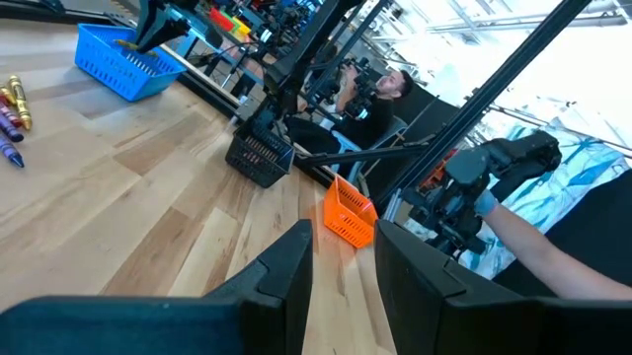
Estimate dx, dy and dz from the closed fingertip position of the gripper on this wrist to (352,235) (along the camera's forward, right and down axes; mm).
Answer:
(506, 54, 87)

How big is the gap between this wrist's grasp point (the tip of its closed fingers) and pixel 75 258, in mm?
244

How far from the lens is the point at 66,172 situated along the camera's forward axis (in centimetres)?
30.2

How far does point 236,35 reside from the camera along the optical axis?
1868 mm

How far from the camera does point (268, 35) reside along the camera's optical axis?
5.817 feet

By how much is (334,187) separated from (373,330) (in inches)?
12.24

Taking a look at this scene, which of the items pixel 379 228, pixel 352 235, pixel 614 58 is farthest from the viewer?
pixel 614 58

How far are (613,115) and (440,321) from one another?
3.64m

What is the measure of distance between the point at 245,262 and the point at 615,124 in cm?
350.5

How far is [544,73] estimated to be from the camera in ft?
10.04

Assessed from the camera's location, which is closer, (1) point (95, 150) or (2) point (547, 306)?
(2) point (547, 306)

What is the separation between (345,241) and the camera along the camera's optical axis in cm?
61.8

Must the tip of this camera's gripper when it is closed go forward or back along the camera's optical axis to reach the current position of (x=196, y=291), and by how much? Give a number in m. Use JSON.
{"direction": "forward", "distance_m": 0.187}

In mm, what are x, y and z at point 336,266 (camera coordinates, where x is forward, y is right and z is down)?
(516, 28, 140)

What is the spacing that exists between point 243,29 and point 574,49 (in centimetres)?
300.8

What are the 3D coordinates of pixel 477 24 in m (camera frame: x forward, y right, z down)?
(3.713, 1.863, -1.829)

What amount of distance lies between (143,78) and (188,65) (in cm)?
32.8

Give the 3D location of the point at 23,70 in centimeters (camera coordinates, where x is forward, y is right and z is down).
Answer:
(37.3, -34.8, -12.9)

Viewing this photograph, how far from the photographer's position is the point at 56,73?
0.41 meters

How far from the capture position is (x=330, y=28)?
0.65 m

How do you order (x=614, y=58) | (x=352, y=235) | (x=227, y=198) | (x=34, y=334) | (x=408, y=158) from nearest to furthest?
(x=34, y=334)
(x=227, y=198)
(x=352, y=235)
(x=408, y=158)
(x=614, y=58)

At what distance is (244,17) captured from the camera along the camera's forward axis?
1972 millimetres

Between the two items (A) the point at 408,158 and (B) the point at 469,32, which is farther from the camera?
(B) the point at 469,32

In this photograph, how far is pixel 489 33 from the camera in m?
3.70

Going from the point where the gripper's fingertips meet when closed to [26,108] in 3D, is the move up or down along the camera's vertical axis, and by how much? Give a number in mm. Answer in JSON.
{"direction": "up", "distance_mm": 92}

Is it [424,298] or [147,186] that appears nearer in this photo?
[424,298]

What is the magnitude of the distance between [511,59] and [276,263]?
77.6cm
